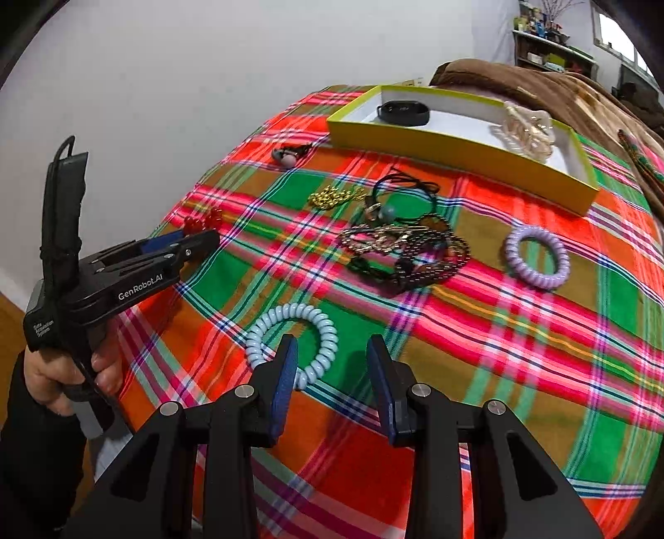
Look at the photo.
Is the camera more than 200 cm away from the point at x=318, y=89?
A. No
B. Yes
A.

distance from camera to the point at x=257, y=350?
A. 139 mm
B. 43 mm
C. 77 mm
A.

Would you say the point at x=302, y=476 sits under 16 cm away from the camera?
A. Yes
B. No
A.

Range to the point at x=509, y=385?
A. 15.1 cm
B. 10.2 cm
B.

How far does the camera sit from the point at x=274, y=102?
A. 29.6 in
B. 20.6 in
A.

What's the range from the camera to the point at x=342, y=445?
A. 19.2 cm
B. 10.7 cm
B.

